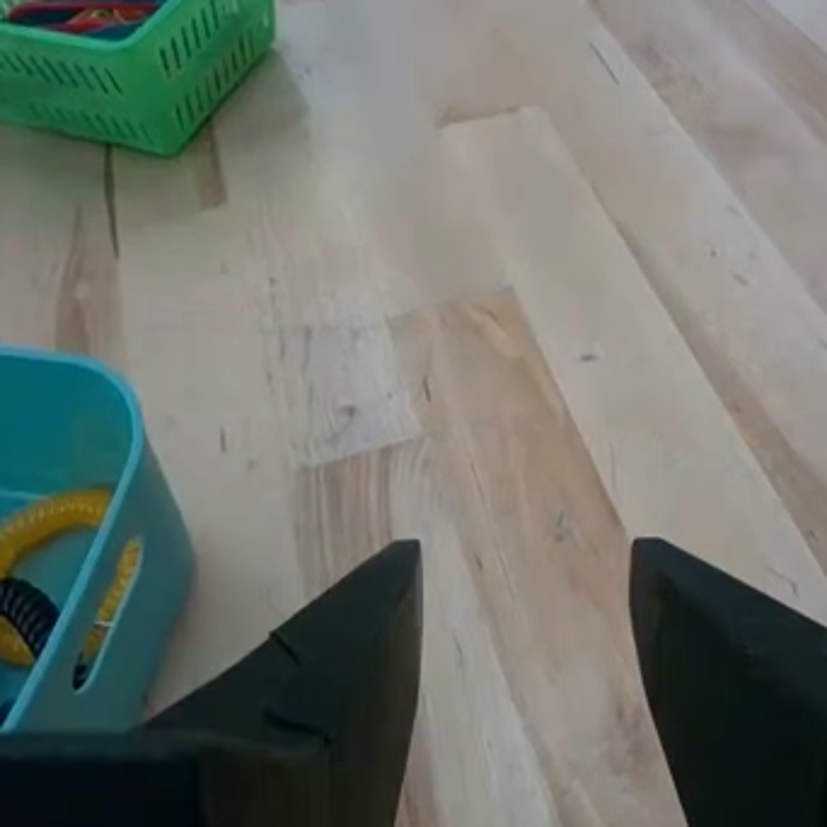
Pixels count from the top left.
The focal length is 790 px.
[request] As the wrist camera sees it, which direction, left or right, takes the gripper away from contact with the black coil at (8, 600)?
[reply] right
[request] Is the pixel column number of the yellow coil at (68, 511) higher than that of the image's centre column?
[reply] no
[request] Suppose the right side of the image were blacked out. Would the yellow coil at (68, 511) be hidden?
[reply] no
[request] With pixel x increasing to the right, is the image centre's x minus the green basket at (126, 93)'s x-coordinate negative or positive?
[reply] positive
